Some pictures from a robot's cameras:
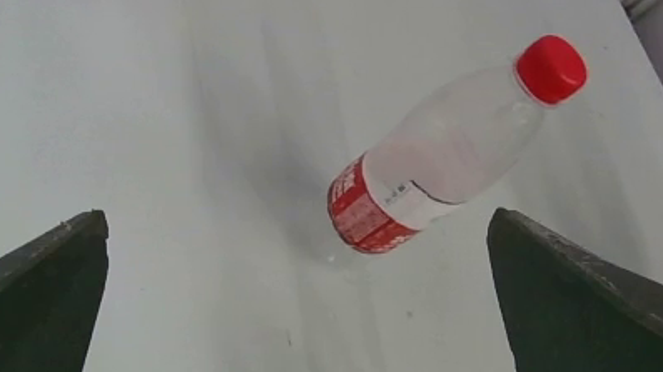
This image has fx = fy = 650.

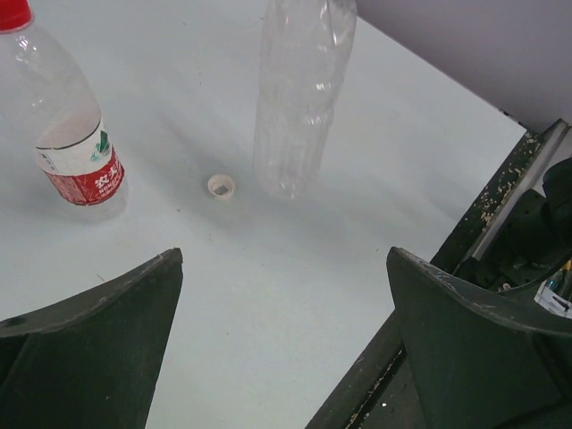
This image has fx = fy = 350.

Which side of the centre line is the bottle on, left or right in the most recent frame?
Left.
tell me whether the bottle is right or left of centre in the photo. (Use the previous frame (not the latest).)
Right.
